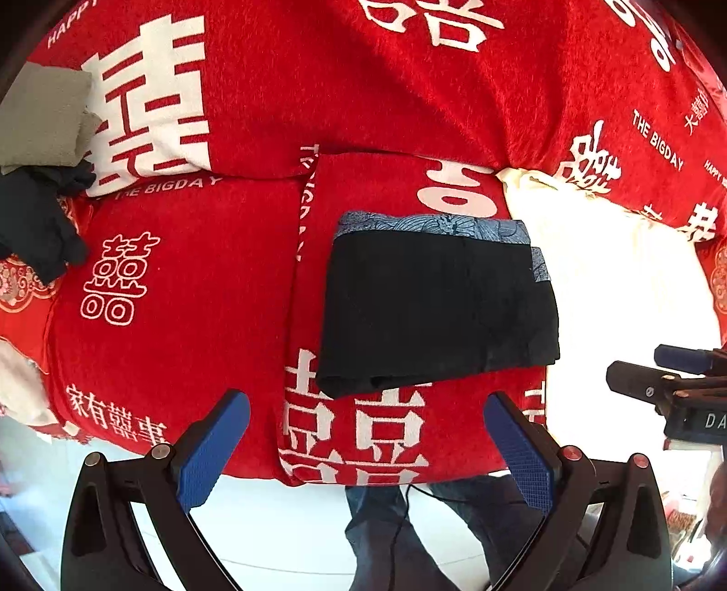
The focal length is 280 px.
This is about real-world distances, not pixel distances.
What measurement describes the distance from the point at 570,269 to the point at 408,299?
319 millimetres

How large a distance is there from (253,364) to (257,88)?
1.326ft

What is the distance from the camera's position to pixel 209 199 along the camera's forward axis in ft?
1.364

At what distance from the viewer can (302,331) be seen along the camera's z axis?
35.1 centimetres

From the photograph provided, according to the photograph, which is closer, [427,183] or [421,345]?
[421,345]

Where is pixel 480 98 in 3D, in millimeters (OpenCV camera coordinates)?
(176, -302, 323)

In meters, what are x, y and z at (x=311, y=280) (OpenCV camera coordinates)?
(-0.070, -0.021, 0.381)

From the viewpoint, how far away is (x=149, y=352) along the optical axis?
31.1 cm

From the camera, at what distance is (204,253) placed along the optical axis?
1.230 feet

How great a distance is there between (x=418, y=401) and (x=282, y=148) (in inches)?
17.58

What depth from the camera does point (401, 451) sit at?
1.009ft

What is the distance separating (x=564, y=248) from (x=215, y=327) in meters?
0.567

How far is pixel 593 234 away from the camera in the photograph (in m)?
0.425

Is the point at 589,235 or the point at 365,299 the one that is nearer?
the point at 365,299

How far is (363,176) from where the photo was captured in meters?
0.441

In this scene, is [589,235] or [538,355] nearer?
[538,355]

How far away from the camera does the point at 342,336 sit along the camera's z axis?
0.283 meters

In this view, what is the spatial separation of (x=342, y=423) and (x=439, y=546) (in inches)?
31.49

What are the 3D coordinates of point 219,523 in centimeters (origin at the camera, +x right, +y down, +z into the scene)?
(-49.1, 76.2, 62.3)

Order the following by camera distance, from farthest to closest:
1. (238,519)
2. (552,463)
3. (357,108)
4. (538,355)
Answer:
(238,519) → (357,108) → (538,355) → (552,463)

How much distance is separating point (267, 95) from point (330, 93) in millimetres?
98

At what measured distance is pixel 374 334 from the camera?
0.282 m

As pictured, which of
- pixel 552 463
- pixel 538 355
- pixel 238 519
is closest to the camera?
pixel 552 463
